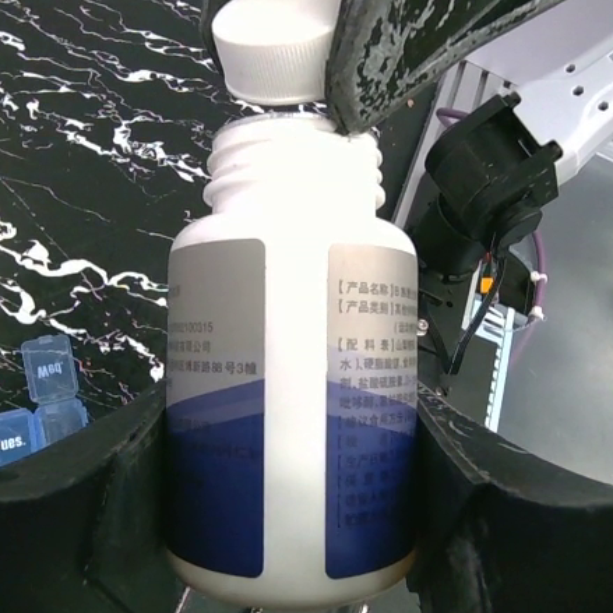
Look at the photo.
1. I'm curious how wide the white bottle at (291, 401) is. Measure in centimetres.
4.7 cm
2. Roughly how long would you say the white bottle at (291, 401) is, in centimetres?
8.4 cm
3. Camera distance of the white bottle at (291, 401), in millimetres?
90 mm
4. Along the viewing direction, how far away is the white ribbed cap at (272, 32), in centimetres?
9.7 cm
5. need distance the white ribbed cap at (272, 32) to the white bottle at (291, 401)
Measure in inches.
2.6 in
